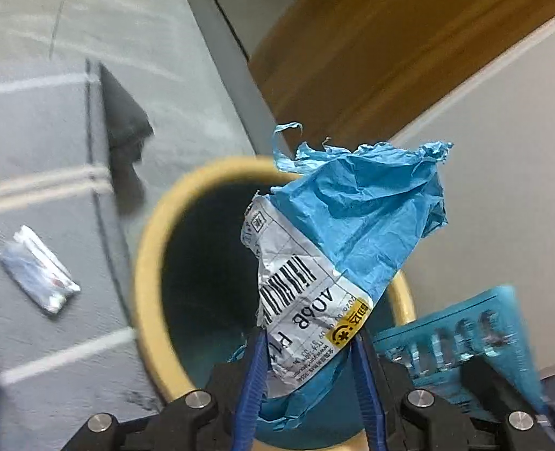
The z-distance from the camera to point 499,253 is 26.4 cm.
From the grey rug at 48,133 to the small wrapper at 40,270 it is 12.2 cm.
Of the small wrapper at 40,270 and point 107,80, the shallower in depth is the small wrapper at 40,270.
